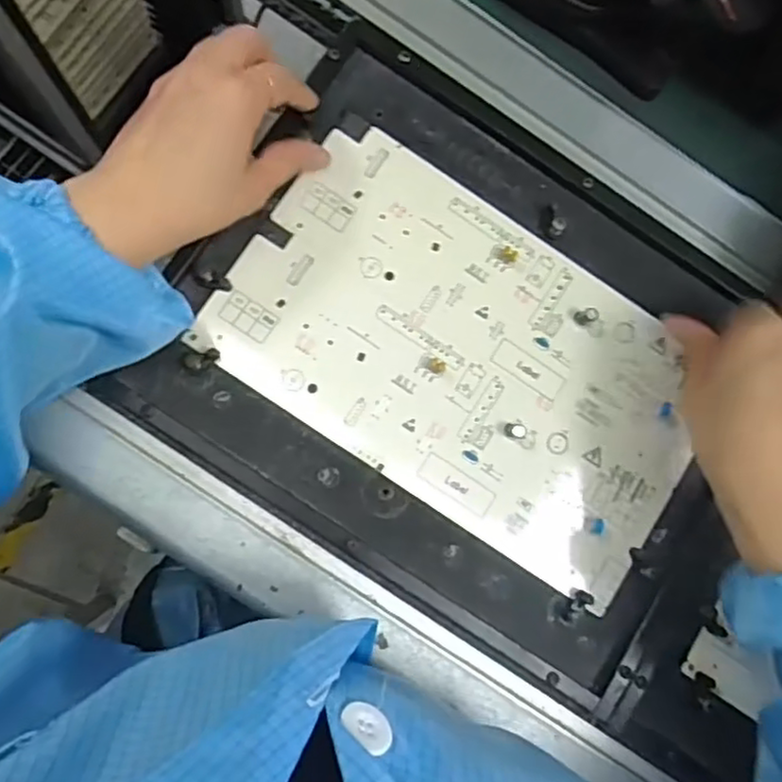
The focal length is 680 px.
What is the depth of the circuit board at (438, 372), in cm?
40.8
